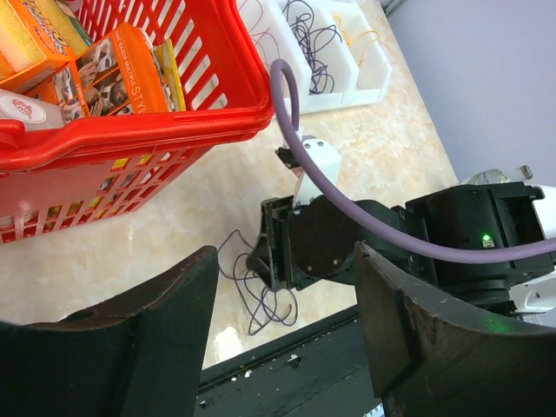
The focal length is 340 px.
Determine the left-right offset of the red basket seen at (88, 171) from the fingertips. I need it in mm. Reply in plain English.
118 mm to the left, more or less.

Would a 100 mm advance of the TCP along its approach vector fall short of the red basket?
No

